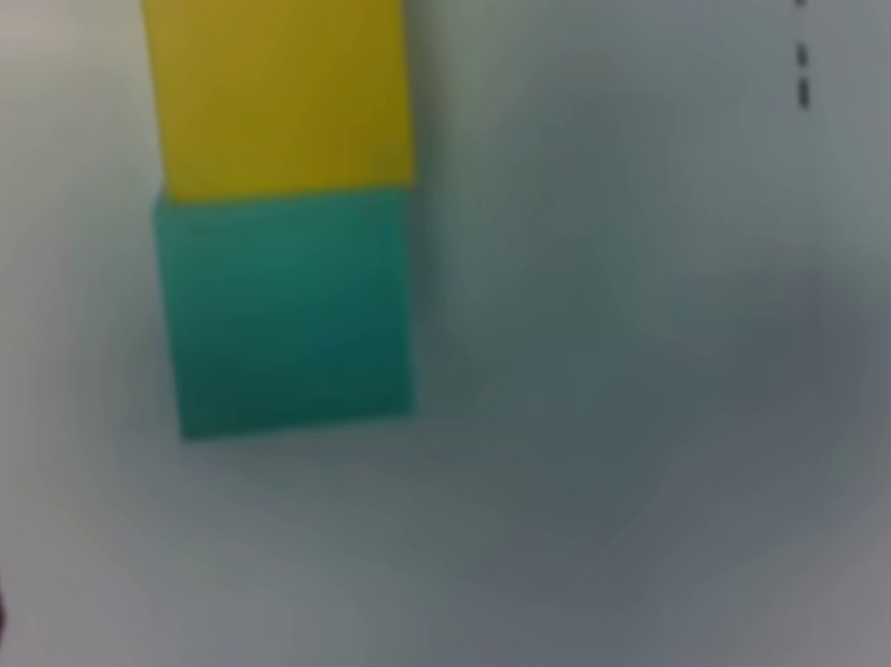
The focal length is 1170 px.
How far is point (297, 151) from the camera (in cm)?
19.4
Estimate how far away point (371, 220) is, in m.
0.20
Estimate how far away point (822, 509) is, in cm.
26.0
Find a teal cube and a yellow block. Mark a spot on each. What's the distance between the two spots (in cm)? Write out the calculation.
Teal cube: pixel (288, 290), depth: about 20.0 cm
Yellow block: pixel (274, 31), depth: about 18.9 cm
Offset in the image plane: about 4.2 cm
Depth offset = 20.0 - 18.9 = 1.1 cm
Distance = sqrt(offset in the image plane^2 + depth offset^2) = sqrt(4.2^2 + 1.1^2) = 4.3 cm
